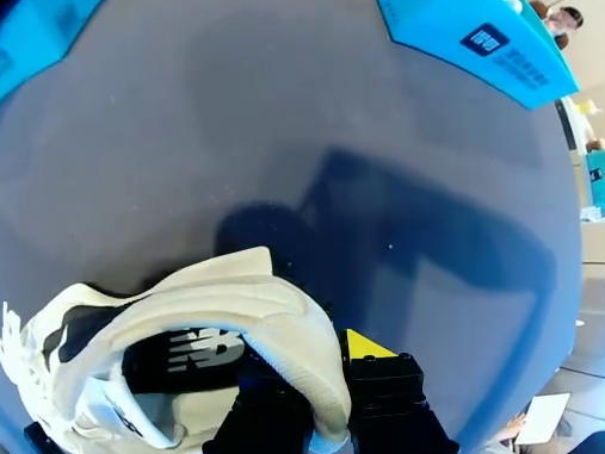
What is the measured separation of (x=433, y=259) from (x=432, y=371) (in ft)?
0.405

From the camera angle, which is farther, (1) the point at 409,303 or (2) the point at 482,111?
(2) the point at 482,111

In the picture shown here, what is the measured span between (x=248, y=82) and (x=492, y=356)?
0.427m

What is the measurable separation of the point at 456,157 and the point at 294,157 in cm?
18.2

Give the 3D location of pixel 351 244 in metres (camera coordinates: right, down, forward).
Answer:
(0.039, 0.014, 0.196)

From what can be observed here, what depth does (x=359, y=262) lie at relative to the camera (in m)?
0.197

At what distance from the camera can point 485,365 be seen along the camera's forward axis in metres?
0.229

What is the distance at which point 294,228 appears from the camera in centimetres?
18.7

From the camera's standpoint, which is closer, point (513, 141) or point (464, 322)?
point (464, 322)

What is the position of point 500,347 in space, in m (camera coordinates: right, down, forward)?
(0.272, 0.168, 0.239)

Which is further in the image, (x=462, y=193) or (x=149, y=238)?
(x=462, y=193)

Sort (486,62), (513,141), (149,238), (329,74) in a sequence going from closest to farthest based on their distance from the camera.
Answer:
(149,238) < (329,74) < (486,62) < (513,141)

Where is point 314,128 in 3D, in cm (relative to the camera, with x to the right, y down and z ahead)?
(0.8, -8.2, 19.7)

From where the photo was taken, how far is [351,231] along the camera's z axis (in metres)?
0.197

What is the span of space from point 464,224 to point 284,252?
19.2cm

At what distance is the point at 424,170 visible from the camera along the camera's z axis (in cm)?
22.0

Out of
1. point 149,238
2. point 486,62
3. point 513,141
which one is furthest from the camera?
point 513,141

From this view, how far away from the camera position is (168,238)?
0.541 feet

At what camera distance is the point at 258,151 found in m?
0.185

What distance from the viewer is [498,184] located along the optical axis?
0.251 meters

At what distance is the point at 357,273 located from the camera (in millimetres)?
195

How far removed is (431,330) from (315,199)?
0.559 feet

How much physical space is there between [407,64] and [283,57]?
146 mm
